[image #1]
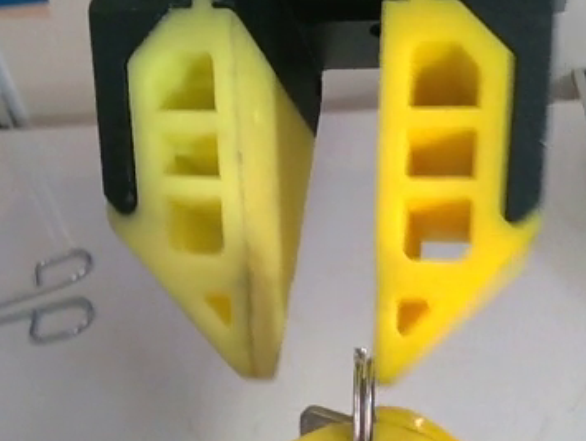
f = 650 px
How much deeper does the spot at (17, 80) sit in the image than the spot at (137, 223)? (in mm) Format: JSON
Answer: {"answer_mm": 769}
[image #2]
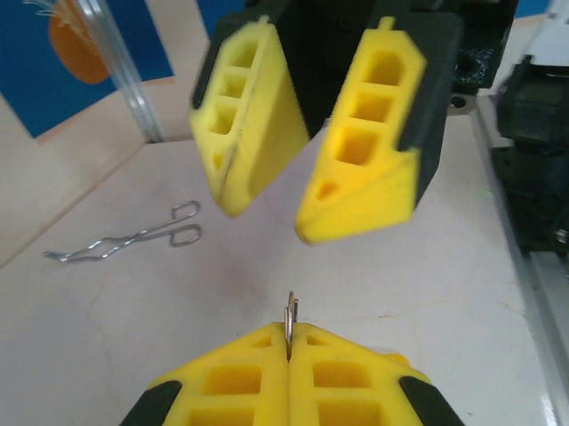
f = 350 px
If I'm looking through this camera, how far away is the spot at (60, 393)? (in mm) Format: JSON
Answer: {"answer_mm": 340}
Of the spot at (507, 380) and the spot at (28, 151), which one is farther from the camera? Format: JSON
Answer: {"answer": "spot at (28, 151)"}
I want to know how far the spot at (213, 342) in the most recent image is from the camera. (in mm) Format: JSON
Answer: {"answer_mm": 349}
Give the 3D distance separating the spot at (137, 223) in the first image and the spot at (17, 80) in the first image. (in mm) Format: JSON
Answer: {"answer_mm": 858}
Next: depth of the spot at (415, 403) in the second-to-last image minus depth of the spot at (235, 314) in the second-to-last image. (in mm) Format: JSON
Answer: {"answer_mm": 258}
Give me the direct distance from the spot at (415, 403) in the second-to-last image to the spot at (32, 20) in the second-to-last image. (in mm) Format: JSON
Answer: {"answer_mm": 696}
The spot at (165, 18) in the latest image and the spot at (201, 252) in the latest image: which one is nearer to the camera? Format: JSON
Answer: {"answer": "spot at (201, 252) in the latest image"}
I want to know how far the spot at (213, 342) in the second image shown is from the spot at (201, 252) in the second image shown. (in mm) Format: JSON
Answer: {"answer_mm": 145}
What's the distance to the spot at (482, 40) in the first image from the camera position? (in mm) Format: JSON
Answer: {"answer_mm": 93}
